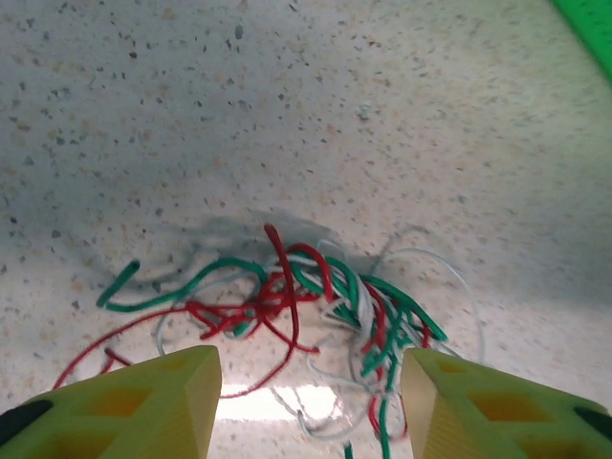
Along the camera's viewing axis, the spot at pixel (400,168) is 7.1 in out.
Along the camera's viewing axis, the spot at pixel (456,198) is 7.7 in out.
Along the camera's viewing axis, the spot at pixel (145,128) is 5.4 in out.
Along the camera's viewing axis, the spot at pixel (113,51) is 5.1 in out.
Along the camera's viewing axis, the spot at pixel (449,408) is 2.5 in out.
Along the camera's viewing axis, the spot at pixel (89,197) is 5.2 in out.
